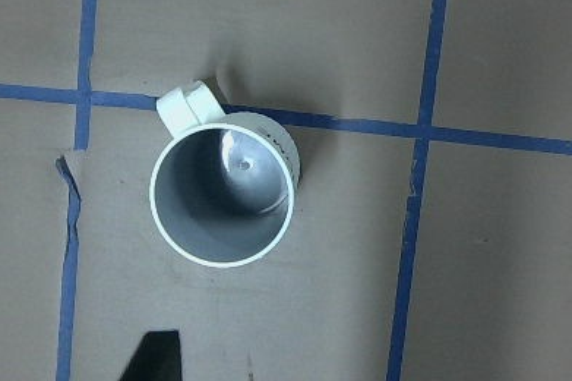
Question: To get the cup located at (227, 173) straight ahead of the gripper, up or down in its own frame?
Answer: down

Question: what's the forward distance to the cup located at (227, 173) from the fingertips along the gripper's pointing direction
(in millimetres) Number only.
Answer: 317

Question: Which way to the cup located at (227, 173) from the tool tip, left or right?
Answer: left

